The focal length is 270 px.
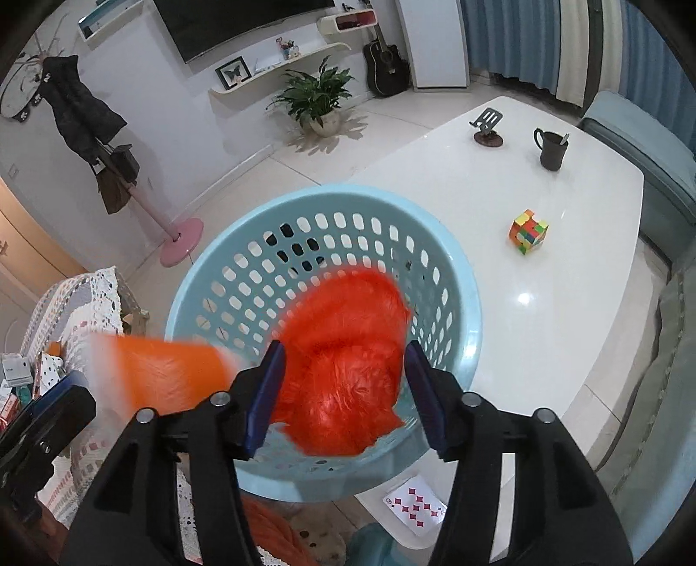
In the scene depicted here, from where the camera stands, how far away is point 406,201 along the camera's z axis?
219mm

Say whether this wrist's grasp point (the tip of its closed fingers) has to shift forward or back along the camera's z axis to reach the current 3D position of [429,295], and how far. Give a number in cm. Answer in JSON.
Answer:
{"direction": "forward", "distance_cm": 11.5}

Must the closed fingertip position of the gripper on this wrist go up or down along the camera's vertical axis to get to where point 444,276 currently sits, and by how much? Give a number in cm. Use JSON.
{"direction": "up", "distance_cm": 4.1}

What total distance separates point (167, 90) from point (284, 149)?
3.058 feet

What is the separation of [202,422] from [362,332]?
89 millimetres

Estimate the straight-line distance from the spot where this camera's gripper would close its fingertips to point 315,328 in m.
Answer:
0.025

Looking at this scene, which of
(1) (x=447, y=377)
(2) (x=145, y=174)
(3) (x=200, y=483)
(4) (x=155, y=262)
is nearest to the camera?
(3) (x=200, y=483)

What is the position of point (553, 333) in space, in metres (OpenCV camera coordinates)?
(0.339, 0.083, 0.339)

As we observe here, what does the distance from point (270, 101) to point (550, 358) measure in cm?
191.3

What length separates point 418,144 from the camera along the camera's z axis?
67.4 centimetres

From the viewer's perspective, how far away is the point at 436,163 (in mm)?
613

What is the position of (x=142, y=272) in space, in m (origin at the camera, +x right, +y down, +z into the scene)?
(-1.398, -0.067, 1.438)

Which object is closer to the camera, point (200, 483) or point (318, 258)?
point (200, 483)

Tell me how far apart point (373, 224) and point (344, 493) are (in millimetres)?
229

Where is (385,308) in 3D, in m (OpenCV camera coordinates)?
(0.021, 0.014, 0.145)

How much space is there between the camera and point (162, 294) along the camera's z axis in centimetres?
124.8

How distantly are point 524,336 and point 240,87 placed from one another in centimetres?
183.8

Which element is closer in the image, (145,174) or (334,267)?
(334,267)

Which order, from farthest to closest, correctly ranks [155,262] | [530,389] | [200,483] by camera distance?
[155,262] > [530,389] > [200,483]

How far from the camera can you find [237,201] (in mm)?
1465

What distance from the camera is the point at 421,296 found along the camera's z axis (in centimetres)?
27.0

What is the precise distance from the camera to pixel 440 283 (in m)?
0.207

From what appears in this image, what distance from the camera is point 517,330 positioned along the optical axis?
1.195 feet

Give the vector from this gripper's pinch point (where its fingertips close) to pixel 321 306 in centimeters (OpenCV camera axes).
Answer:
(-1.6, -2.3, 2.3)

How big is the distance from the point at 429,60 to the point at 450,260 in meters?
2.269

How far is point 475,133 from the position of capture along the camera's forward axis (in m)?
0.653

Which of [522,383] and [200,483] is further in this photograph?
[522,383]
